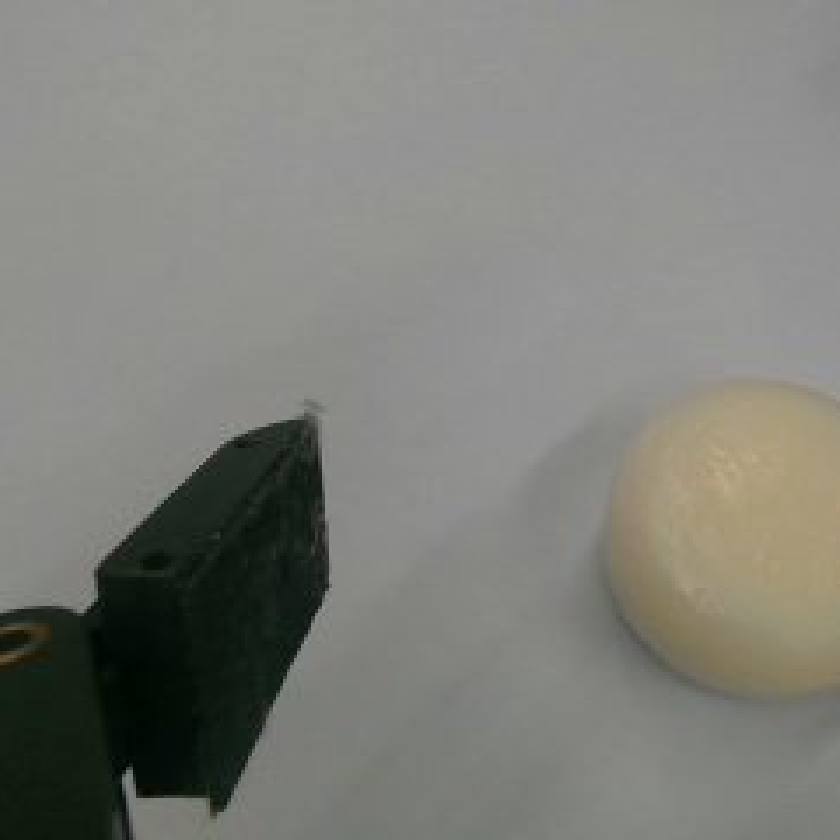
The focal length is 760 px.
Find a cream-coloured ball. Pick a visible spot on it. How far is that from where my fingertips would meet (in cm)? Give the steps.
Where the fingertips would meet: at (579, 470), depth ≈ 11.4 cm
Cream-coloured ball: at (733, 530), depth ≈ 15.0 cm
Forward = object depth − fingertip depth = 15.0 − 11.4 = 3.6 cm
Right of the fingertips ≈ 3.3 cm
Down from the fingertips ≈ 1.4 cm
Straight-line distance = √(forward² + right² + down²) = √(3.6² + 3.3² + 1.4²) = 5.1 cm
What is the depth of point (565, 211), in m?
0.25
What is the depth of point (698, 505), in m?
0.15
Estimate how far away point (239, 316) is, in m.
0.22
